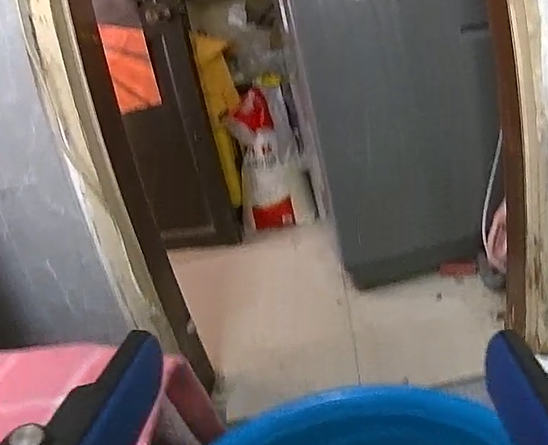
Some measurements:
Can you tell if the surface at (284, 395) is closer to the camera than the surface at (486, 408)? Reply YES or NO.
NO
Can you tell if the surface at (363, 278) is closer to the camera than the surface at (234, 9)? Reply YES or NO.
YES
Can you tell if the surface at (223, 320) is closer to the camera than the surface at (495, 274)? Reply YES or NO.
NO
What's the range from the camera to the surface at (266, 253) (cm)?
153 centimeters
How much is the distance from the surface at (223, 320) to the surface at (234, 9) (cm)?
101 centimeters
